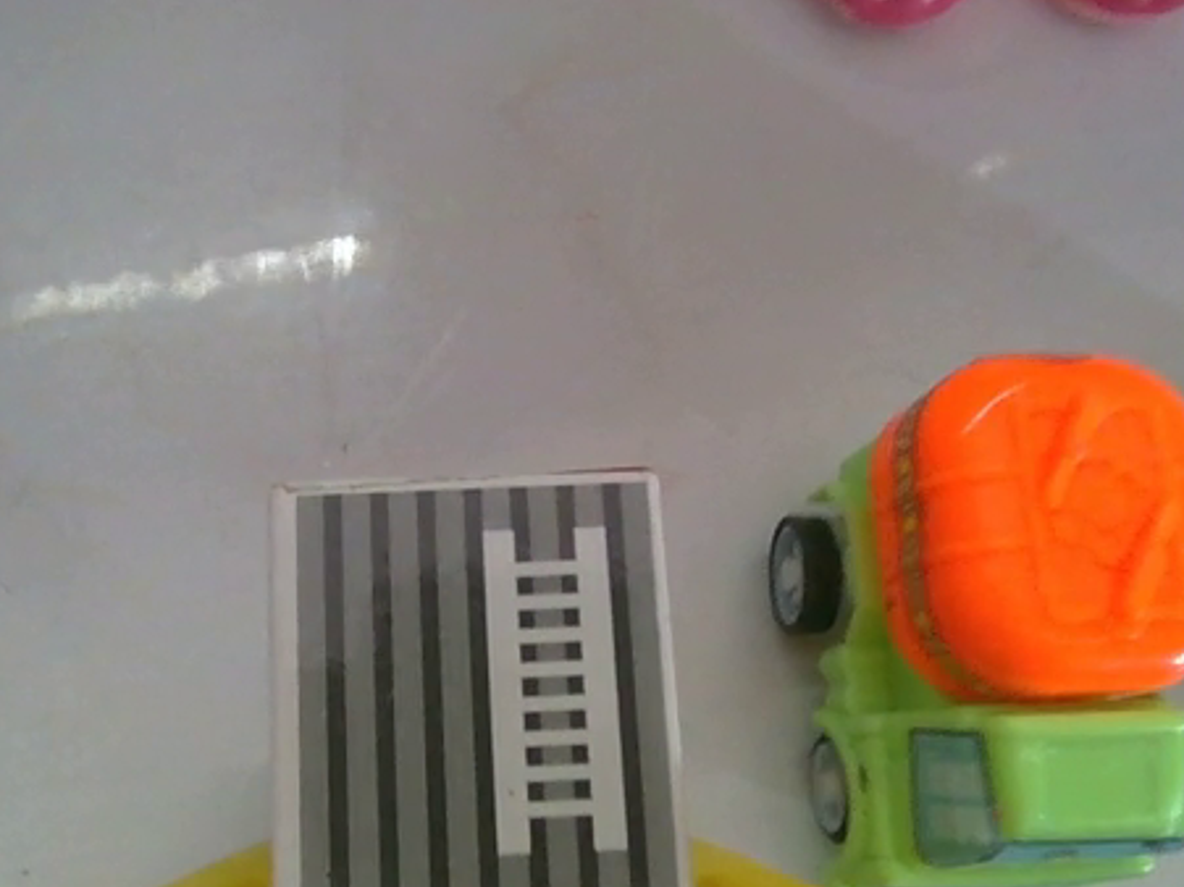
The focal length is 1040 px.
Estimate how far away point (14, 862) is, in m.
0.11
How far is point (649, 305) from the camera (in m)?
0.13
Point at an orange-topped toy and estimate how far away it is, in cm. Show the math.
Location: (1048, 489)
Edges: (1031, 359), (1068, 695)
Apparent span = sqrt((1068 - 1031)^2 + (695 - 359)^2) = 338 px
Actual span ≈ 2.8 cm
Distance = focal length * actual span / apparent span = 1040 * 2.8 / 338 = 8.6 cm
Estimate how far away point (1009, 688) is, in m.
0.09
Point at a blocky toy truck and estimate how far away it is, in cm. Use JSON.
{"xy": [1012, 568], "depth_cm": 8.2}
